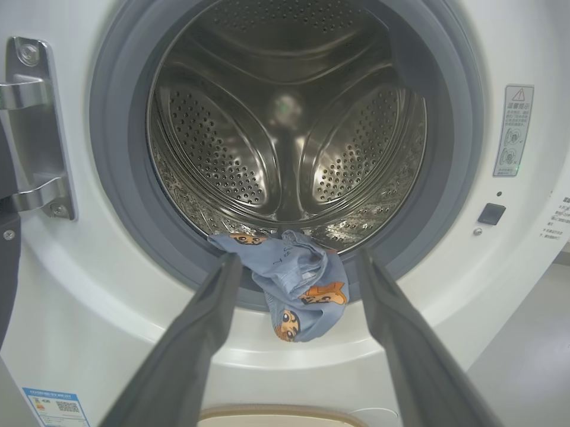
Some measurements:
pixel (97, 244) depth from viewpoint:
27.8 cm
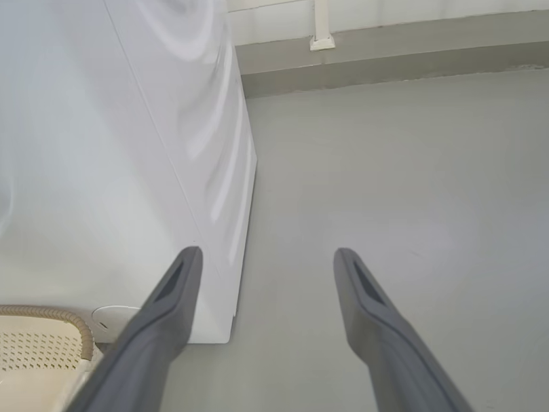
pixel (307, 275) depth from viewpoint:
51.2 cm
